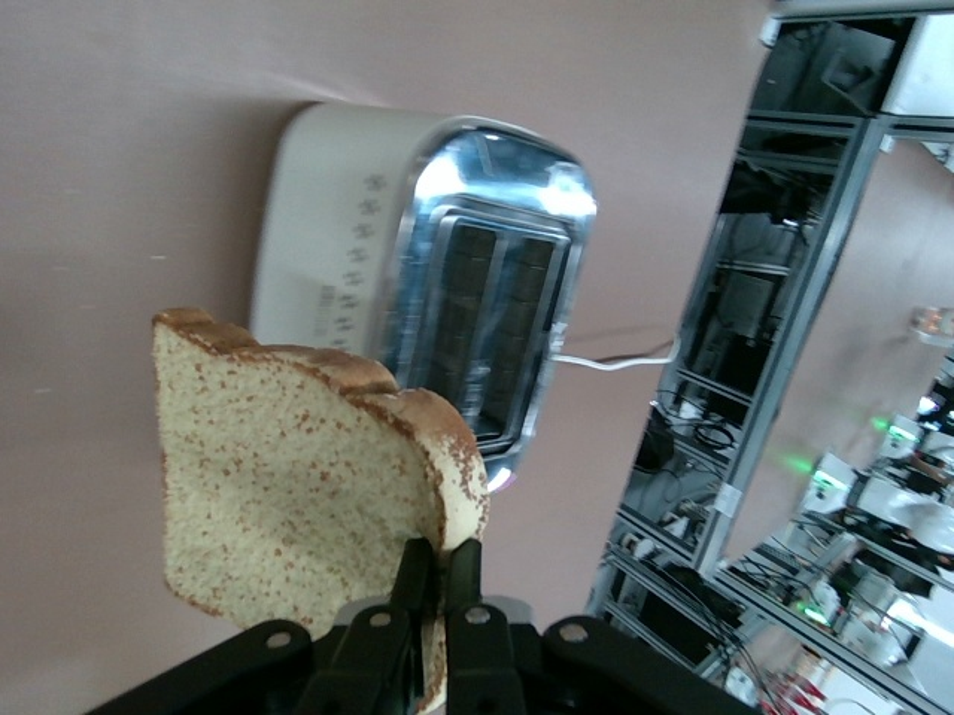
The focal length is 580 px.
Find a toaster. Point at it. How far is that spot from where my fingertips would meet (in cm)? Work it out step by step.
Where the fingertips would meet: at (442, 569), depth ≈ 16.4 cm
Toaster: at (425, 234), depth ≈ 29.5 cm
Ahead = object depth − fingertip depth = 29.5 − 16.4 = 13.1 cm
Right of the fingertips ≈ -1.7 cm
Down from the fingertips ≈ -12.4 cm
Distance = √(ahead² + right² + down²) = √(13.1² + (-1.7)² + (-12.4)²) = 18.1 cm
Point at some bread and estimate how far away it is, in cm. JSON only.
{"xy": [306, 465], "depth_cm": 16.4}
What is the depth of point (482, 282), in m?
0.34
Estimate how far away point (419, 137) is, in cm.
28.7
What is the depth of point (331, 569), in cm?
16.7
